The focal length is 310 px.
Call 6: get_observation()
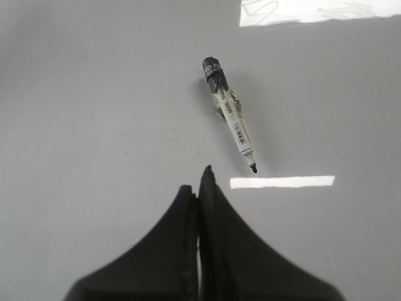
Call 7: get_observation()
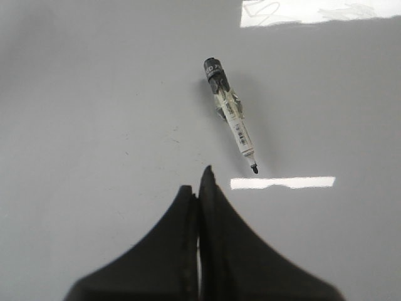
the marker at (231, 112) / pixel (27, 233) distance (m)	0.257
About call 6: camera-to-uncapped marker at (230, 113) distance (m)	0.332
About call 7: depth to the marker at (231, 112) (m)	0.337
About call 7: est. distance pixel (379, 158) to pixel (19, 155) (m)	0.403
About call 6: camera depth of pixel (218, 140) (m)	0.351
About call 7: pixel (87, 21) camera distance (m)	0.386
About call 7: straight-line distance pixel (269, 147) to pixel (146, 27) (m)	0.211
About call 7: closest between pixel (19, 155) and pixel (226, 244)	pixel (226, 244)
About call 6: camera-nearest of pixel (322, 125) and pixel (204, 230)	pixel (204, 230)
